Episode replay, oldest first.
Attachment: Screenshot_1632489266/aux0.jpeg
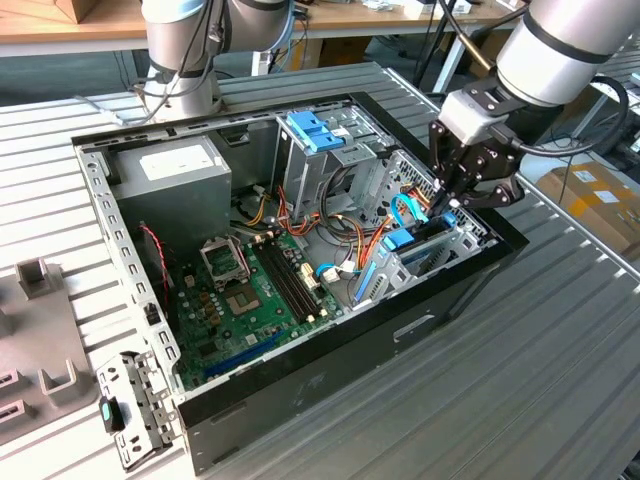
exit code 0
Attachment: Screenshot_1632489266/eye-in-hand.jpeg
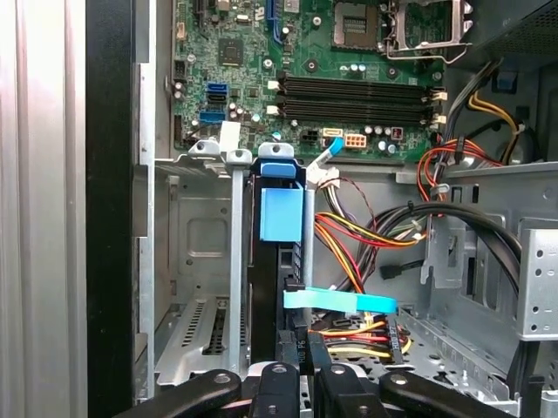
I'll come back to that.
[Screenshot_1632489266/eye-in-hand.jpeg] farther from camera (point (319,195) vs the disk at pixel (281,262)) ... Point (319,195).
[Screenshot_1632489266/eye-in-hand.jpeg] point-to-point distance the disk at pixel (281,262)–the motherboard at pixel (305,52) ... 21cm.
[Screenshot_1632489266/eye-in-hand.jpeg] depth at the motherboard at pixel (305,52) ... 30cm.
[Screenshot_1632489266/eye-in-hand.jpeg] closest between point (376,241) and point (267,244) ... Point (267,244).
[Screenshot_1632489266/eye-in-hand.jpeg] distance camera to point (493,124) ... 33cm.
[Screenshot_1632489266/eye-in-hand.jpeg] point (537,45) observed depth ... 28cm.
